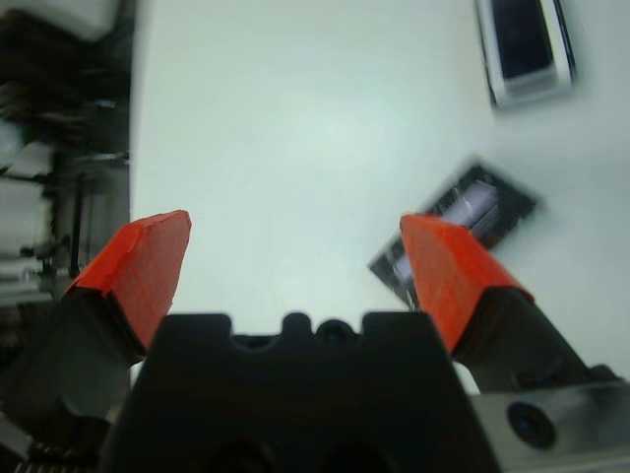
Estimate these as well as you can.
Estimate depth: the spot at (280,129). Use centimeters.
37.9 centimeters.
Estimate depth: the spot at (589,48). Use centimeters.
19.7 centimeters.
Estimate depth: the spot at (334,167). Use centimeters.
32.3 centimeters.
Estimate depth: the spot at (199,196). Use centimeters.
48.1 centimeters.
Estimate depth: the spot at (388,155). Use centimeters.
28.6 centimeters.
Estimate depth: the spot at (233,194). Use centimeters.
42.7 centimeters.
